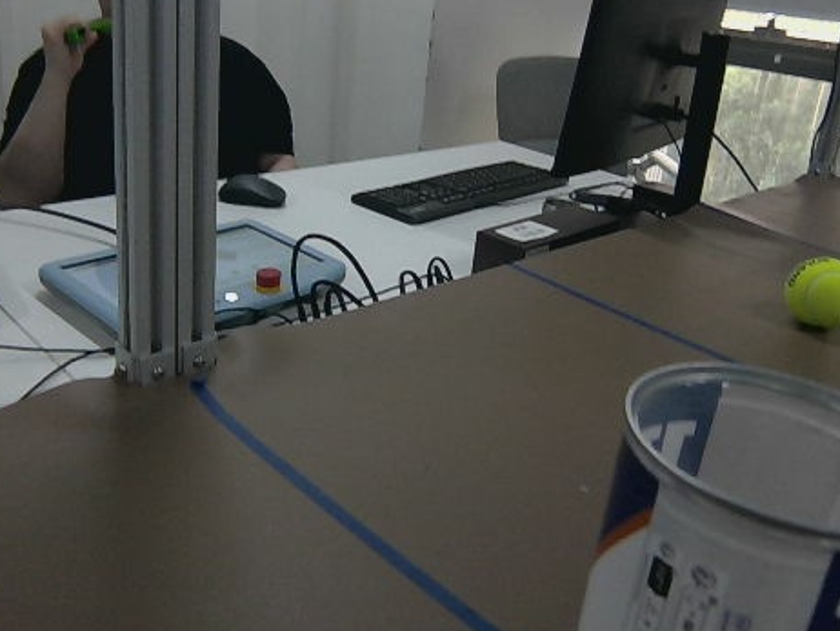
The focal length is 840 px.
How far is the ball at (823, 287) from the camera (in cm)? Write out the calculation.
Real size ~ 6.7 cm
Edges: (823, 257), (823, 328)
Size in the image = 328 - 257 = 71 px
Distance from the camera = focal length * real size / size in the image = 840 * 6.7 / 71 = 79.3 cm
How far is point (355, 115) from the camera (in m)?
2.764
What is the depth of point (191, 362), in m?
0.617
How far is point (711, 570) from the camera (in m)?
0.189
